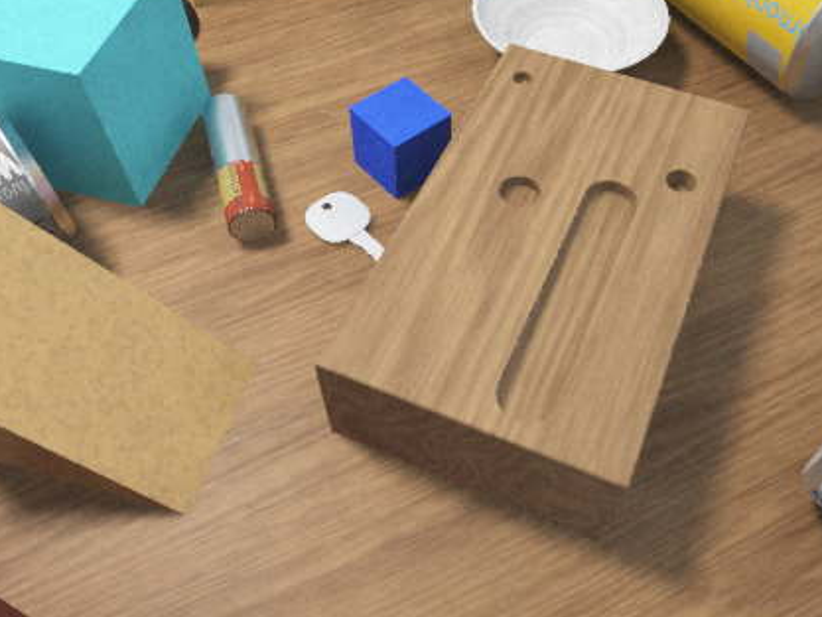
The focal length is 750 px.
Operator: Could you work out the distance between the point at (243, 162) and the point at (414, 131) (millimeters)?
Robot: 66 mm.
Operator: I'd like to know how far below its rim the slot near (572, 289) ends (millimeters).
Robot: 5 mm.
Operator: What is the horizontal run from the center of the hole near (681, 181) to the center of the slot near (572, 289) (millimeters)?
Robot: 60 mm.
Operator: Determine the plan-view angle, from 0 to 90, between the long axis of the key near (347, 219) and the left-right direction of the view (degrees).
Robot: 49°.
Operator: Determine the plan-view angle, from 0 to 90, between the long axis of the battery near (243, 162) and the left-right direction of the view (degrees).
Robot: 74°.
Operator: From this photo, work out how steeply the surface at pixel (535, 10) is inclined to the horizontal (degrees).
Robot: 37°.
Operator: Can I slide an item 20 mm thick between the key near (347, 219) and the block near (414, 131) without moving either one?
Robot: No.
